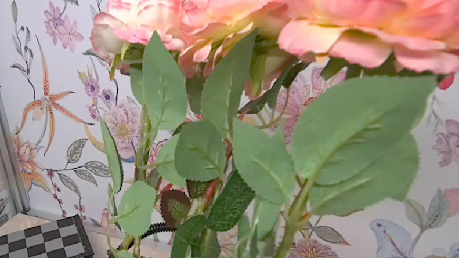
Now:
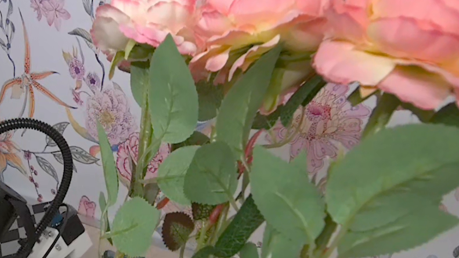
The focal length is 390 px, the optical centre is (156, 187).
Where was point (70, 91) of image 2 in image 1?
[87, 109]
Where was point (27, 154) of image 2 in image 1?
[50, 172]
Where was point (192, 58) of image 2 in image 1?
[180, 53]
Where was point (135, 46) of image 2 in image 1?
[130, 48]
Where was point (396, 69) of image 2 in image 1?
[343, 36]
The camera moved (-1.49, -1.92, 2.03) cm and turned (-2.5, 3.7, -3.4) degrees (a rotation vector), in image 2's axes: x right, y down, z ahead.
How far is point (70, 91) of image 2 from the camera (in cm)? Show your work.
Same point in image 1: (87, 109)
Lens distortion: small, but non-square pixels can throw off triangulation
Depth by eye ≈ 76.7 cm
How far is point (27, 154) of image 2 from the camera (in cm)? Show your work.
Same point in image 1: (50, 172)
Lens distortion: small
Without the rotation = (50, 172) rotated by (2.5, -3.7, 3.4) degrees = (24, 147)
Shift in y = 147 - 154 = -7 px, too small to triangulate
Depth by eye ≈ 90.1 cm
